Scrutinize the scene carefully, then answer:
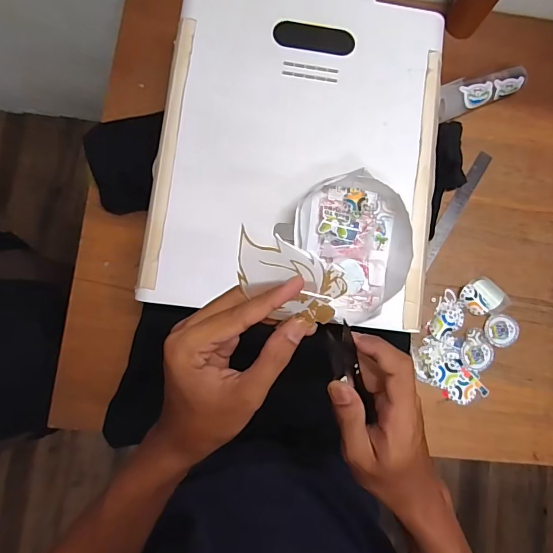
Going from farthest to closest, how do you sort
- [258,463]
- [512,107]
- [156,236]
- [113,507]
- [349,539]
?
1. [512,107]
2. [156,236]
3. [258,463]
4. [349,539]
5. [113,507]

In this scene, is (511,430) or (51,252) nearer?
(511,430)

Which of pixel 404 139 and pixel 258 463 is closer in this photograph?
pixel 258 463

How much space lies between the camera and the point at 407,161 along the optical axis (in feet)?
1.951

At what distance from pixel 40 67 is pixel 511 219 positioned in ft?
5.852

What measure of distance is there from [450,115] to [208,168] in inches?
19.07

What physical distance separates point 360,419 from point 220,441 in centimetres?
10.0

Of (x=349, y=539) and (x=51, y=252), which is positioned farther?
(x=51, y=252)

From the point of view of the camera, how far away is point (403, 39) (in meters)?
0.621

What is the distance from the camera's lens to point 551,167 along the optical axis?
77.9cm

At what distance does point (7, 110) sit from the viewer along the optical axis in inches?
66.20

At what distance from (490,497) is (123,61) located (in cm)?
171.8

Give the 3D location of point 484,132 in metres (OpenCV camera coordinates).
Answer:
(0.420, -0.289, 0.798)

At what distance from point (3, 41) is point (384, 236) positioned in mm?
1694

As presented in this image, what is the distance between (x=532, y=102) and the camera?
78.5 cm

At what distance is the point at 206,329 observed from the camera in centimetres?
26.7

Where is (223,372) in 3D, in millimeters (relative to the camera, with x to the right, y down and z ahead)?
(-36, 67, 284)

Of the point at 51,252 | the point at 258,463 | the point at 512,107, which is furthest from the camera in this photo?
the point at 51,252

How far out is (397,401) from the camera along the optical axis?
28.0cm

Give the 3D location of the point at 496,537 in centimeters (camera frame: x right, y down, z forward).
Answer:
(79.4, 94.2, 139.6)

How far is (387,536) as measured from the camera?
0.388 meters

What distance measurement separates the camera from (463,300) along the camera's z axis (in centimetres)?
72.8

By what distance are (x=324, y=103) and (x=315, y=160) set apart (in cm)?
9.0
